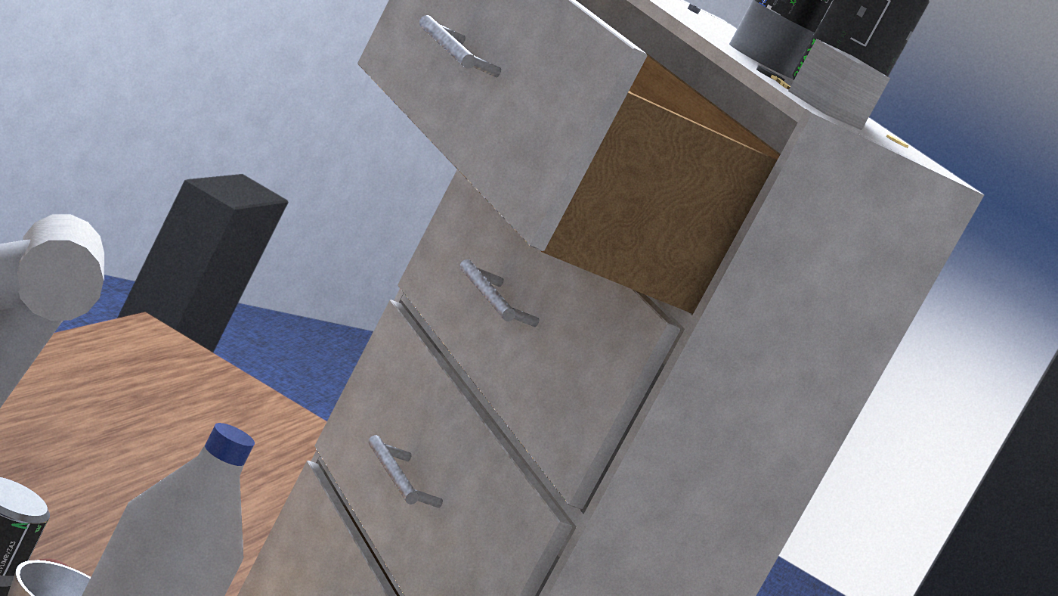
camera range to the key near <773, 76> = 171 centimeters
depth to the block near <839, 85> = 164 centimeters
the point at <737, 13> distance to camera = 672 centimeters
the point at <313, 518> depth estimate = 202 centimeters
